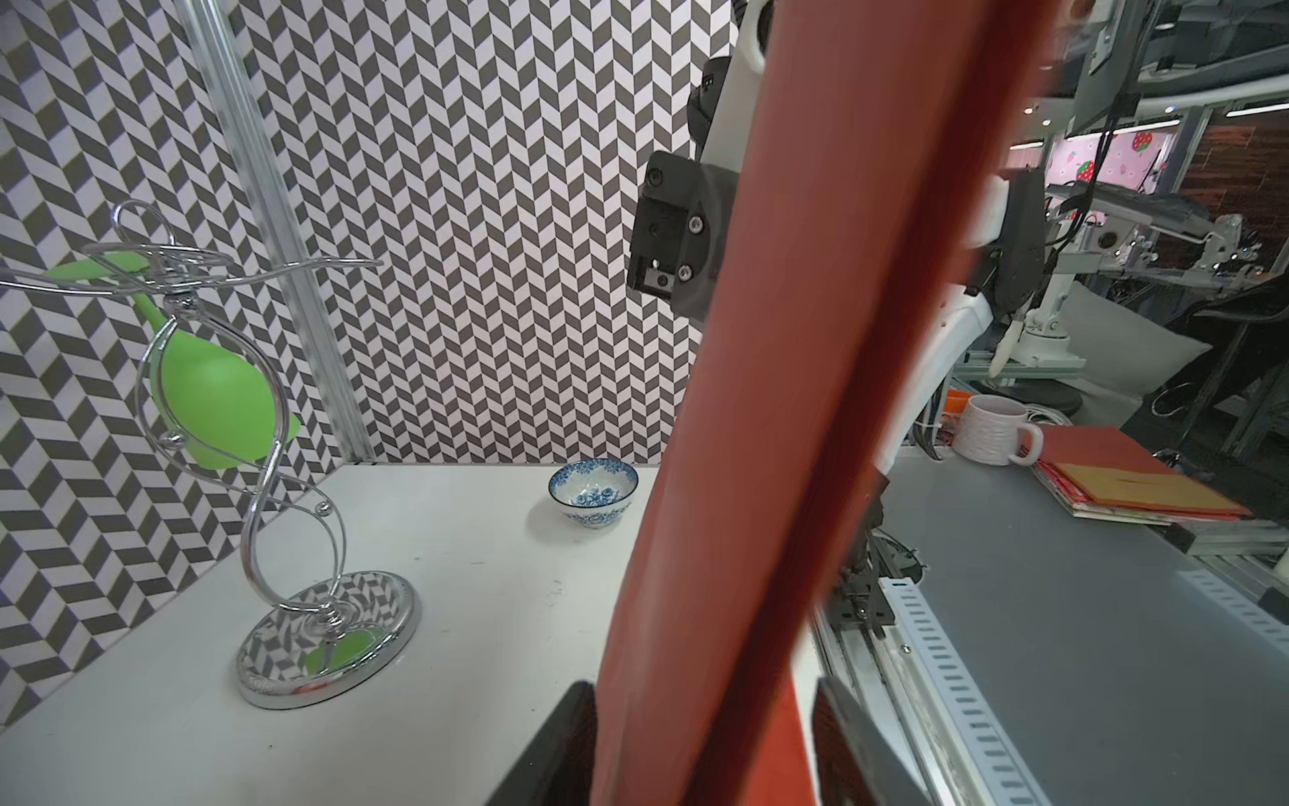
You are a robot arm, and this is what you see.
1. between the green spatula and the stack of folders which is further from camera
The stack of folders
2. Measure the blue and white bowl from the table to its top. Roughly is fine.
Approximately 0.05 m
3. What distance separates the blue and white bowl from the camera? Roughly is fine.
Approximately 0.63 m
